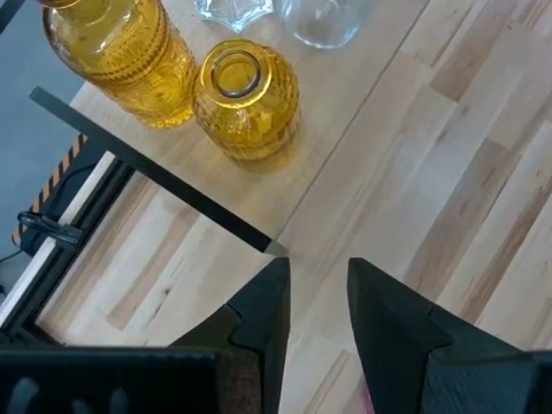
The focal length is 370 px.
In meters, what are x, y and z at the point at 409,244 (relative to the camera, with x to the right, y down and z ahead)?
(0.145, 0.040, 0.395)

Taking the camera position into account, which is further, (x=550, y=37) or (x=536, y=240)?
(x=550, y=37)

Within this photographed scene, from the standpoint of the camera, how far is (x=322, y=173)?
0.418 meters

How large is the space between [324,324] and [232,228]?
20.9 centimetres

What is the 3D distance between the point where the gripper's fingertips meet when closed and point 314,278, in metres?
0.300

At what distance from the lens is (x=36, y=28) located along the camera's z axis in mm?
1472

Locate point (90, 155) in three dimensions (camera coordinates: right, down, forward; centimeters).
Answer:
(-66.3, -18.3, 135.2)

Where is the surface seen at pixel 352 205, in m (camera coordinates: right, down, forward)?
(0.085, -0.002, 0.409)

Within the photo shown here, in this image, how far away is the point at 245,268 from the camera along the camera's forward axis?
1.355 ft

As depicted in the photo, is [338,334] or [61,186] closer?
[338,334]

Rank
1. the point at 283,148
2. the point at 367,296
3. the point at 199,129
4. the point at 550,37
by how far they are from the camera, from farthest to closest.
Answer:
the point at 550,37, the point at 199,129, the point at 283,148, the point at 367,296

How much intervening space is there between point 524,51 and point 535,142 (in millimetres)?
107

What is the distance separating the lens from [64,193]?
52.85 inches

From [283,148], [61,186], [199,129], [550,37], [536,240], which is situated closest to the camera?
[283,148]

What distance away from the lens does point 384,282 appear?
0.086m

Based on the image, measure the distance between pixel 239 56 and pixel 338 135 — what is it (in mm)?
106

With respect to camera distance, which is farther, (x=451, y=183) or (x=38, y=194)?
(x=38, y=194)

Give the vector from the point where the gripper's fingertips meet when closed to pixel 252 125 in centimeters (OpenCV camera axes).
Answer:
(-2.6, -6.3, 8.8)

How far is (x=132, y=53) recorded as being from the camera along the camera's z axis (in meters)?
0.203

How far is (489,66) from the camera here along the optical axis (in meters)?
0.412

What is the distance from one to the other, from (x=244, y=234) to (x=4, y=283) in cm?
145.6

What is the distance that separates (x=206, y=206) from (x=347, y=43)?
0.164 m

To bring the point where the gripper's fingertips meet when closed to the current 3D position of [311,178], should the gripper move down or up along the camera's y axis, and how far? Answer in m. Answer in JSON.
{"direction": "up", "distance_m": 0.040}

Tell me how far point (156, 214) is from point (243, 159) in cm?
23.8

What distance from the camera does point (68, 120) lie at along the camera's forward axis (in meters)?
0.267

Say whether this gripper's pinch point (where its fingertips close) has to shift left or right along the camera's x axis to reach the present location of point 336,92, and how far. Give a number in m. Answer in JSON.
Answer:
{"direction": "right", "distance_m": 0.031}

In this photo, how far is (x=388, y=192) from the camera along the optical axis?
406 millimetres
